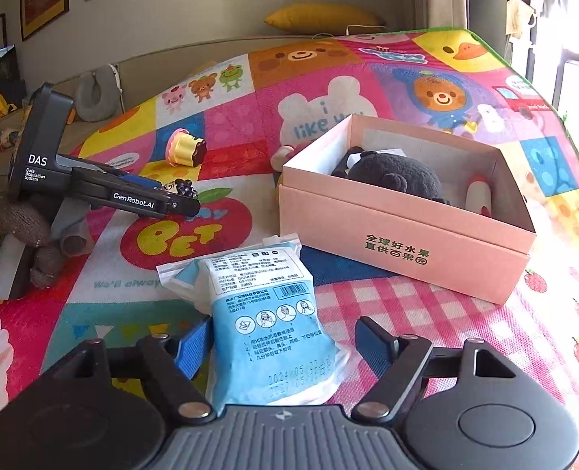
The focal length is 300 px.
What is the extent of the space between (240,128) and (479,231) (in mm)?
394

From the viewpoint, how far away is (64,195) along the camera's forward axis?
0.176 metres

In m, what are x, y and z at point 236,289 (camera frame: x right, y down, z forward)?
(-0.023, 0.024, 0.127)

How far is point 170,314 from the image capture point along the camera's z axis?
202 millimetres

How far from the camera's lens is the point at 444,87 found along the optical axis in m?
0.398

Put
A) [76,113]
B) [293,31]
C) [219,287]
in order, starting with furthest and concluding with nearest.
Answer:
[76,113], [293,31], [219,287]

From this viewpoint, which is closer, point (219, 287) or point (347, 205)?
point (219, 287)

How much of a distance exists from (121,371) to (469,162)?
39.3 cm

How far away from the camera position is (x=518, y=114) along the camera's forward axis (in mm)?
366

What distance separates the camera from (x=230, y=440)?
46 mm

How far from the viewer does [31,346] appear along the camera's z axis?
0.531 ft

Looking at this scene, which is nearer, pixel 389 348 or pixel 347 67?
pixel 389 348

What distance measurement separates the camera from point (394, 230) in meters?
0.209

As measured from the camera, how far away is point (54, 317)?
188 millimetres

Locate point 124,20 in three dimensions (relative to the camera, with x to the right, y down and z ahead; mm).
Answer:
(-908, -1223, 1189)

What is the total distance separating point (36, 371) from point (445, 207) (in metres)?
0.314

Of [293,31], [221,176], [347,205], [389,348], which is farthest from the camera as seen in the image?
[293,31]

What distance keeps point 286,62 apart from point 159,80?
98.9cm

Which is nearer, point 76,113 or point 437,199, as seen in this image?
point 437,199

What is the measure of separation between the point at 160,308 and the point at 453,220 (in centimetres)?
21.7

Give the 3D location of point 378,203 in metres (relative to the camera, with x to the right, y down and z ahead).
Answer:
(0.062, -0.023, 0.206)

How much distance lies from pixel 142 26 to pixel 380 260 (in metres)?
1.725

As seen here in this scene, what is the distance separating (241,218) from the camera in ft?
0.981
